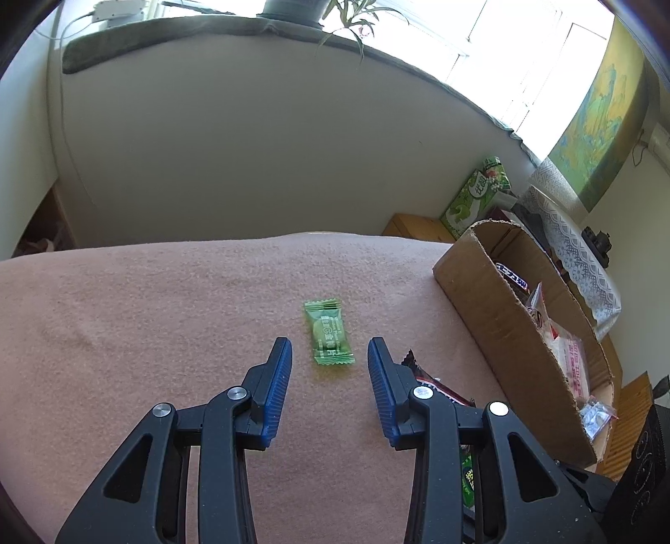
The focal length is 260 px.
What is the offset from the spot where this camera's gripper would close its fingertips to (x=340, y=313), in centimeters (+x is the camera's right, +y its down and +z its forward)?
(0.7, -1.1, 4.3)

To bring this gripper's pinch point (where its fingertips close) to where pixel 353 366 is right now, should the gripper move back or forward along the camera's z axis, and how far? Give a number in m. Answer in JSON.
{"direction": "forward", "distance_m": 0.024}

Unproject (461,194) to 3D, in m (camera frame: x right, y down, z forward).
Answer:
(0.455, -0.292, 0.779)

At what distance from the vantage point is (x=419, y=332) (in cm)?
18.6

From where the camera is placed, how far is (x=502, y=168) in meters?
0.65

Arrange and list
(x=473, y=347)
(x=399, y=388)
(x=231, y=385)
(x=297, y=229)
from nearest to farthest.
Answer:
(x=399, y=388)
(x=231, y=385)
(x=473, y=347)
(x=297, y=229)

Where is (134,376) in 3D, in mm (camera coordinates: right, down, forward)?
(-108, 54, 104)

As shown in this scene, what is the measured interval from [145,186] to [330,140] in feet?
1.40

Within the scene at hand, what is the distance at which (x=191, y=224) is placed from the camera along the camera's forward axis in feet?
1.87

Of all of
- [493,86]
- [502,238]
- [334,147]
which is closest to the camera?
[502,238]

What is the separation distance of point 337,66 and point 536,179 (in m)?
0.97

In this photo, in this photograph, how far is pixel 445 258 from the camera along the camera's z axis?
0.706 feet

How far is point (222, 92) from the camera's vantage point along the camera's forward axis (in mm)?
354

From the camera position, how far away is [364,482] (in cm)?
10.9

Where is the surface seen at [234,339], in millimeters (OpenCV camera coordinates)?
(-56, 36, 141)

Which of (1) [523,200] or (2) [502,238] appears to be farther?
(1) [523,200]

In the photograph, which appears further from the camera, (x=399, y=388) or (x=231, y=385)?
(x=231, y=385)

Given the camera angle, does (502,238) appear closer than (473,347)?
No

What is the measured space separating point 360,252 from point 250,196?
44.7cm

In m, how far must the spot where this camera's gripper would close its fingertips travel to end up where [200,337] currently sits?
0.07

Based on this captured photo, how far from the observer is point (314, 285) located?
18.4cm

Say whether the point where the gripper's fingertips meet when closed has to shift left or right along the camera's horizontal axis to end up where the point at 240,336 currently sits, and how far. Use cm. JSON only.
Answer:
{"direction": "left", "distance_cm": 5.3}

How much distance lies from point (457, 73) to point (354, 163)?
124.2 centimetres

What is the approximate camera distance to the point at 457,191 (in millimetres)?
779

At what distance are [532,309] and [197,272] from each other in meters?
0.26

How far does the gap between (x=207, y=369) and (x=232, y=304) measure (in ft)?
0.15

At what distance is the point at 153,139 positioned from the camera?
14.42 inches
